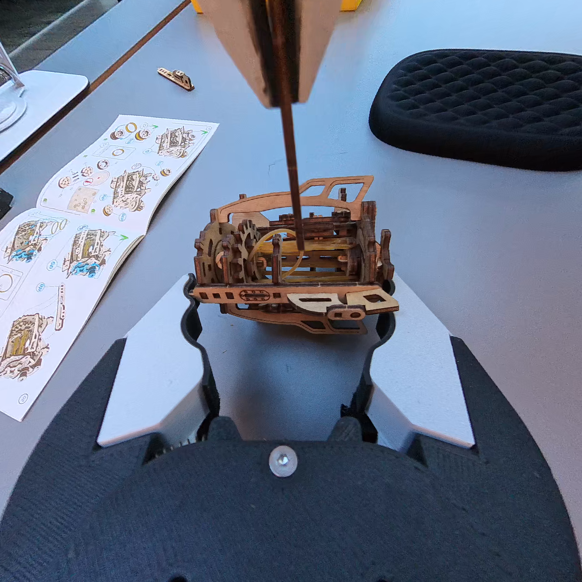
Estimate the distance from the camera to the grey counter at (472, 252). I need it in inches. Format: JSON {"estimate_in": 6.6}
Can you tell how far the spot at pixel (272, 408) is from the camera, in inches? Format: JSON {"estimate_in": 5.7}
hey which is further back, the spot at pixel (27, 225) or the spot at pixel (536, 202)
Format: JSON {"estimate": "spot at pixel (27, 225)"}
